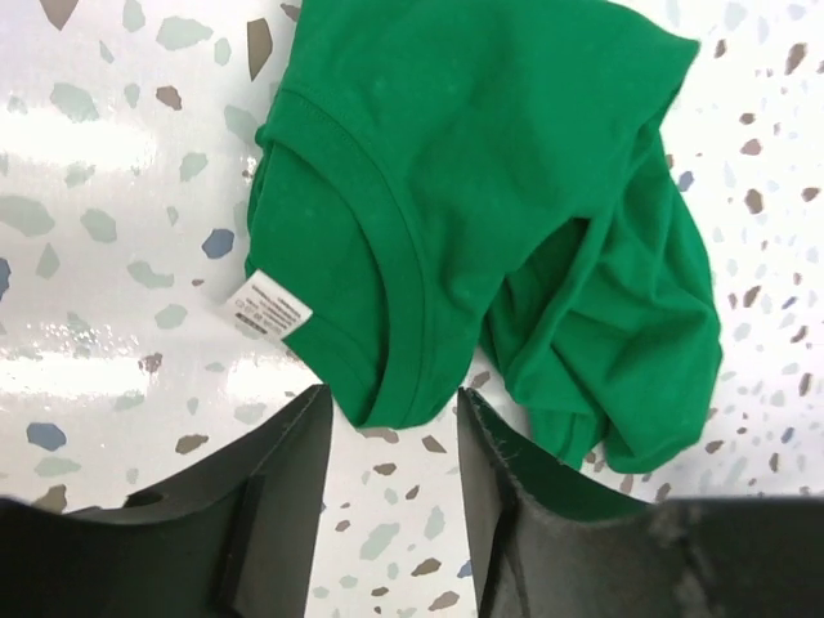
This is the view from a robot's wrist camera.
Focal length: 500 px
Q1. Answer right or left: where is the ribbed collar at column 407, row 296 relative to the white label at column 271, row 305 in the photo?
A1. right

Q2. Is the white label at column 271, row 305 too wide to fit in a gripper that opens to 3 inches? Answer yes or no.
A2. no

